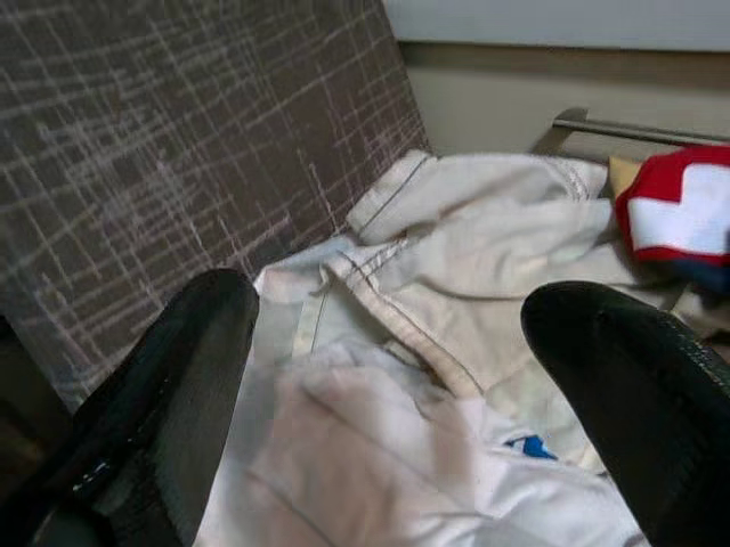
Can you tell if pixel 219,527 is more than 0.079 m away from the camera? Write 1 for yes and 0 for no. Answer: 1
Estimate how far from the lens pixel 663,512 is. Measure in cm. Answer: 6.8 cm
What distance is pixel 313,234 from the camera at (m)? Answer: 0.363 m
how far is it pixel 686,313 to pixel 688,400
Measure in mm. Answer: 147 mm
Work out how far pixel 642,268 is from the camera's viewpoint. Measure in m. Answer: 0.200 m
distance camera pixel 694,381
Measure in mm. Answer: 62 mm
